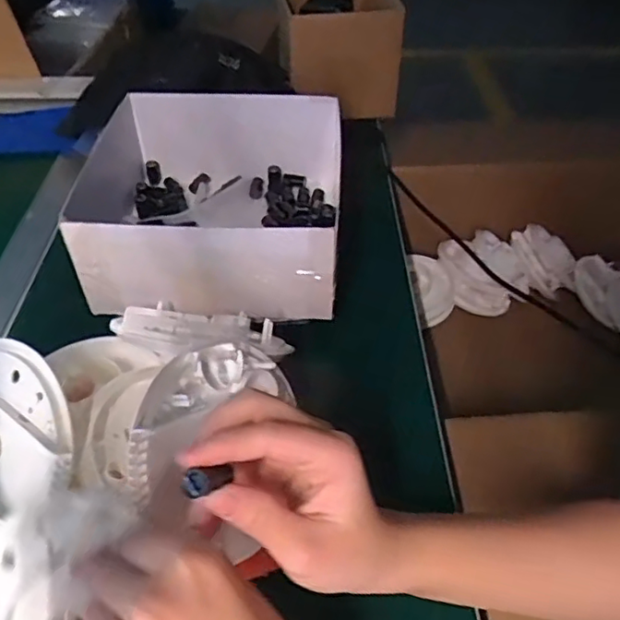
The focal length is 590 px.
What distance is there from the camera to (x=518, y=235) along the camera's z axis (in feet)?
3.026

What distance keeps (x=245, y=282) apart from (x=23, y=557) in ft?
0.762

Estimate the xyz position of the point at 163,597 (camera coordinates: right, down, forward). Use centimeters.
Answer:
(-5.2, 10.2, 21.1)

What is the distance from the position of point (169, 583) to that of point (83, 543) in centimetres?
8.5

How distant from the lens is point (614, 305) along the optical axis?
0.883m

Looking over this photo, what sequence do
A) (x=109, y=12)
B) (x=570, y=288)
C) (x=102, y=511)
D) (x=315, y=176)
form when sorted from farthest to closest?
(x=109, y=12)
(x=570, y=288)
(x=315, y=176)
(x=102, y=511)

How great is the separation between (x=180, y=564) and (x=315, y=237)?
0.251 metres

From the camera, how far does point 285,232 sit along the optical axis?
0.416 meters

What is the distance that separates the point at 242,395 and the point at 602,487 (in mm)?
403

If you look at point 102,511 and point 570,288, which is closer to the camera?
point 102,511

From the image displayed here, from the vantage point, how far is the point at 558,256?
91.1 centimetres

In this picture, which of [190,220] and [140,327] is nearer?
[140,327]

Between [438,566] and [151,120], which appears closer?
[438,566]

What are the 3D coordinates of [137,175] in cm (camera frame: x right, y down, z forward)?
(-17.2, -13.4, 59.3)

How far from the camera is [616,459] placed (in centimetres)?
53.4

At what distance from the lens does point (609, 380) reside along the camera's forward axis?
85.9 cm

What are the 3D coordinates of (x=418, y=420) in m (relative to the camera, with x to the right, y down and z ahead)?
(0.091, 0.092, 0.497)

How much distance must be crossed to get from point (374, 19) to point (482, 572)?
0.616m

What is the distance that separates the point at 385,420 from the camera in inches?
19.64

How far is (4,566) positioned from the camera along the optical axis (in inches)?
11.26

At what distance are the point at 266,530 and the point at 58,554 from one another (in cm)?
10.9

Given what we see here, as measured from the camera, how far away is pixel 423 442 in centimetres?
49.9

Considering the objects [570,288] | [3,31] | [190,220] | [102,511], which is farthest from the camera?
[570,288]
